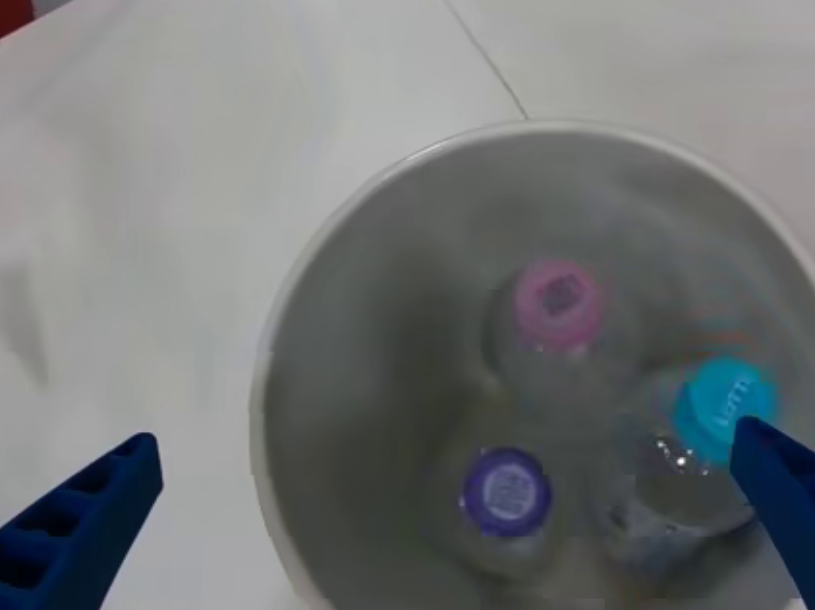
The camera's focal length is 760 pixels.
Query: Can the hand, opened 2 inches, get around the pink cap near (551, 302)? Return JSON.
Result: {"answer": true}
